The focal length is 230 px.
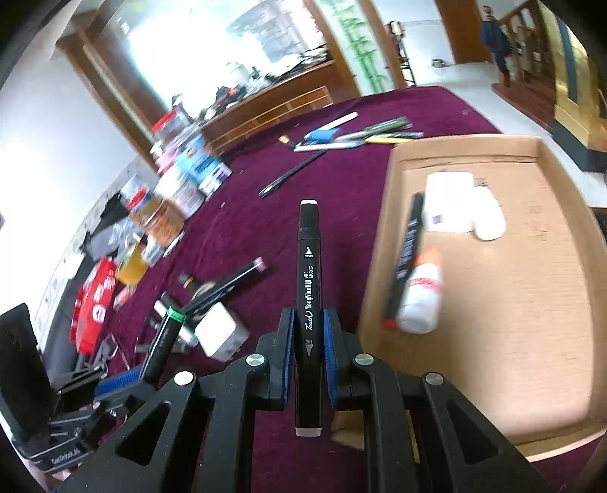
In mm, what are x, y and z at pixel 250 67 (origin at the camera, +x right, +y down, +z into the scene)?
(-296, -1044, 946)

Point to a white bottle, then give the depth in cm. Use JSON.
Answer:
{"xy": [489, 217], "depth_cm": 15.1}

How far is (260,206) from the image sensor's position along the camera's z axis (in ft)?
1.212

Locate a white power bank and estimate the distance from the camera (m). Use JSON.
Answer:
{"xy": [450, 207], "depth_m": 0.172}

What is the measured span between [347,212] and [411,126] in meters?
0.227

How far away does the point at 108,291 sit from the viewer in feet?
2.356

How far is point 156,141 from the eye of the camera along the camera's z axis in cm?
133.4

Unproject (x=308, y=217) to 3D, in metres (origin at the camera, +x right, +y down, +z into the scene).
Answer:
(0.002, -0.026, 0.153)

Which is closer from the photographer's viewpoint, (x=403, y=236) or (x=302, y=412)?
(x=302, y=412)

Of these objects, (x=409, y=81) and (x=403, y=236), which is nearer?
(x=403, y=236)

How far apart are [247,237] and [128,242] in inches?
43.63

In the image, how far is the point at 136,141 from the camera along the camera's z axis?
4.036 feet

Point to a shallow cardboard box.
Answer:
(538, 333)

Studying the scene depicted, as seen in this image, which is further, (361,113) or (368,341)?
(361,113)

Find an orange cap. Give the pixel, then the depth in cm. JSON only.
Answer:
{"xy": [430, 256], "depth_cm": 16.4}

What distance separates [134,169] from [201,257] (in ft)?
5.611

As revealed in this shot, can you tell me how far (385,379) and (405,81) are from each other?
1322 mm

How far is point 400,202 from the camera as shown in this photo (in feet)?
0.753

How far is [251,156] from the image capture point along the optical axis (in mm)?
543

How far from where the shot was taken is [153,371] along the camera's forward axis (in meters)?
0.119

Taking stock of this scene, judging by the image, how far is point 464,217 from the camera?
0.543 ft
